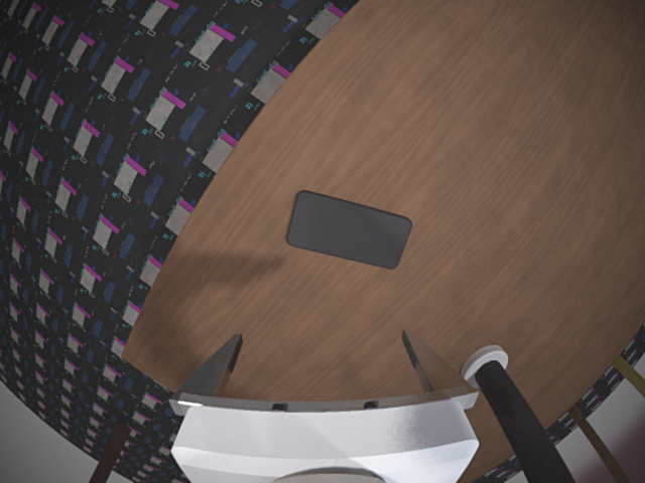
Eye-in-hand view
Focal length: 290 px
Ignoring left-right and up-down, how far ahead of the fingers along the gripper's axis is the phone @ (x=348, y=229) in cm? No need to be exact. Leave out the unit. 20
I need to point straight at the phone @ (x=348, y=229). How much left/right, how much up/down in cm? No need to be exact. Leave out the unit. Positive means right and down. 3, -1
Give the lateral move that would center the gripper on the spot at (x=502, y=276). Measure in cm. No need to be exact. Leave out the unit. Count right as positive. 27
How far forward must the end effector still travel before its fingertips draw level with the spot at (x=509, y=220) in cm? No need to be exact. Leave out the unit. 21
